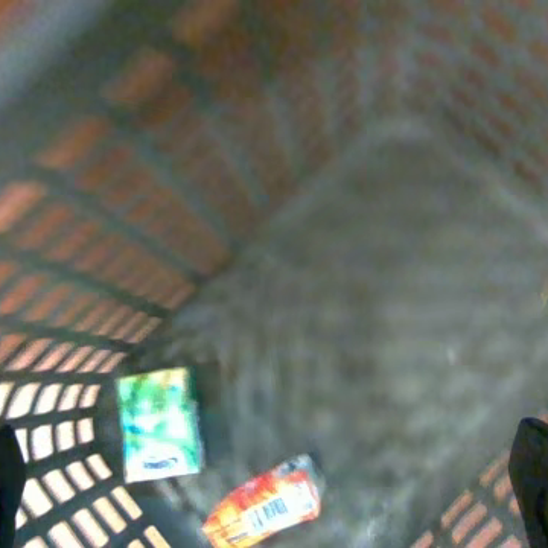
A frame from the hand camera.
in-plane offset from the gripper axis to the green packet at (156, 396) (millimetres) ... left by 80 / down by 155
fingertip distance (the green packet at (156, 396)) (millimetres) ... 267
